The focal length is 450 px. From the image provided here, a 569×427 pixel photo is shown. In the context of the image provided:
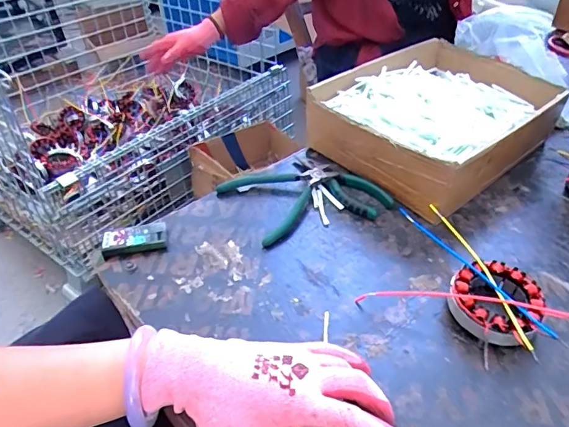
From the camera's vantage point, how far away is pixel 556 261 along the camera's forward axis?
1.613ft

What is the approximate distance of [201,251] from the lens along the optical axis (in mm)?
501

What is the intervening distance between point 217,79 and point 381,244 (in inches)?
49.57

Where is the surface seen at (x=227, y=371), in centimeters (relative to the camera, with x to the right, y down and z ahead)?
(-3.7, 10.5, 30.0)

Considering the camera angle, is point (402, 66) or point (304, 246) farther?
point (402, 66)

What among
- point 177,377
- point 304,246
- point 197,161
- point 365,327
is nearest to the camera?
point 177,377

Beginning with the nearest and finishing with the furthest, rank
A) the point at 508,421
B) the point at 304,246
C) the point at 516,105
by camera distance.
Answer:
the point at 508,421 → the point at 304,246 → the point at 516,105

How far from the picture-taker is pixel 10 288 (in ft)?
4.089

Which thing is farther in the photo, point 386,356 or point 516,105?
point 516,105

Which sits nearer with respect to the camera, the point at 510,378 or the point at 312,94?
the point at 510,378

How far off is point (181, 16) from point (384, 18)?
851 mm

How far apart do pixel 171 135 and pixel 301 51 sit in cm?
40.5

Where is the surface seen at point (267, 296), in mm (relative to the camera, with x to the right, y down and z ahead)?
(-17, 84, 455)

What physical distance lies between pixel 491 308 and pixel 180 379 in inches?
11.10

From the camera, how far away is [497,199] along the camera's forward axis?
574mm

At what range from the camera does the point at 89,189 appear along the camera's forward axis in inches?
39.42

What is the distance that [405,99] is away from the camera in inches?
23.50

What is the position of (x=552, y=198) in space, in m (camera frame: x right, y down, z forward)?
(0.355, -0.019, 0.573)

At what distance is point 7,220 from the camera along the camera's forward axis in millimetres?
1285

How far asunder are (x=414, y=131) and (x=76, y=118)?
4.070 feet

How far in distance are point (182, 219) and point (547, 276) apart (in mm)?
417

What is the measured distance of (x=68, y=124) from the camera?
1.460 meters

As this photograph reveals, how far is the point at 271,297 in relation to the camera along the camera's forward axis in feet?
1.489
